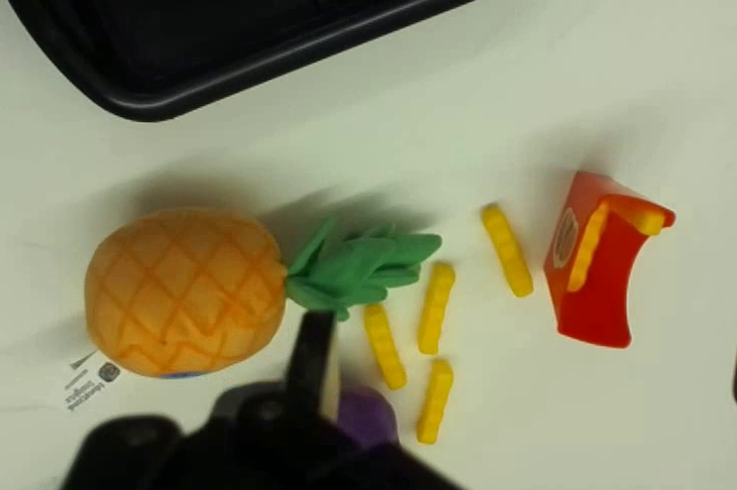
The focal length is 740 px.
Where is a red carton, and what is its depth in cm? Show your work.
Pixel: (609, 295)
Opposite edges: (573, 337), (626, 191)
Size in pixels = √((626 - 573)² + (337 - 191)²) = 155 px
True size ≈ 7.6 cm
Depth = focal length × true size / size in pixels = 740 × 7.6 / 155 = 36.3 cm
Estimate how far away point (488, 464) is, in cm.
47.0
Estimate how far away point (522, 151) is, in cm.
39.5
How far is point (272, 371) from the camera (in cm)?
43.7
